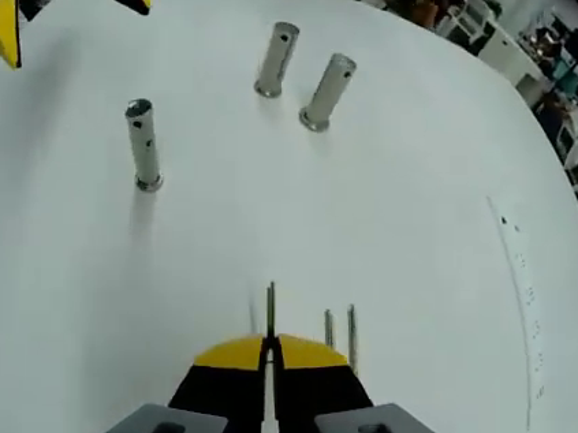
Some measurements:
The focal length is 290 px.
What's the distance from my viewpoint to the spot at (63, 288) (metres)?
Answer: About 0.121 m from the camera.
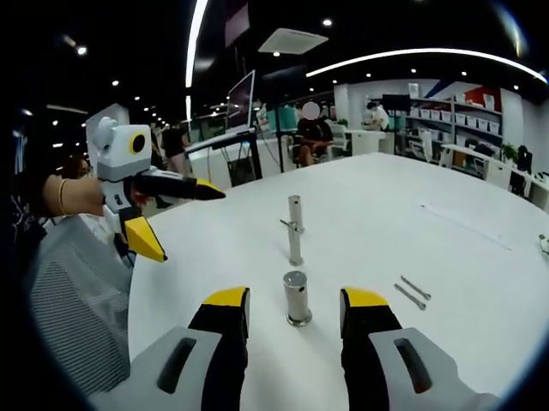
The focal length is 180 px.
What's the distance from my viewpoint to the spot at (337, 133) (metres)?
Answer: About 3.638 m from the camera.
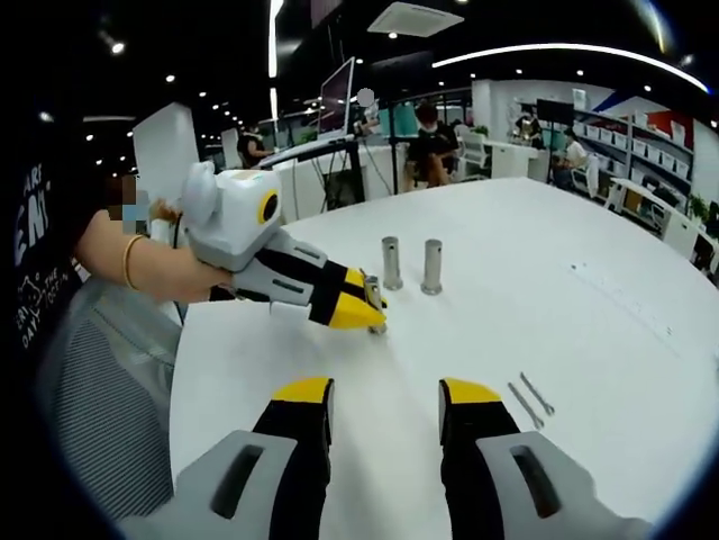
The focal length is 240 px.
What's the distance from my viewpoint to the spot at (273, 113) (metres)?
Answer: About 3.865 m from the camera.
